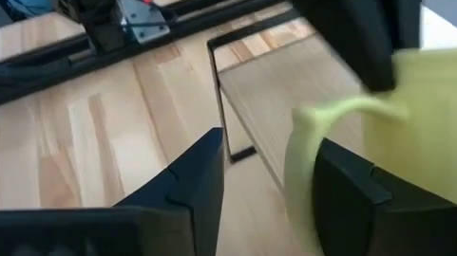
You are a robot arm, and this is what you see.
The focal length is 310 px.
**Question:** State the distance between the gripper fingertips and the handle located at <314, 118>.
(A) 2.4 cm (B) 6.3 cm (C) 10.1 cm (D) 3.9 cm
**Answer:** A

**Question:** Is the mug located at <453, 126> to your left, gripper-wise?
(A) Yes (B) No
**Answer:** B

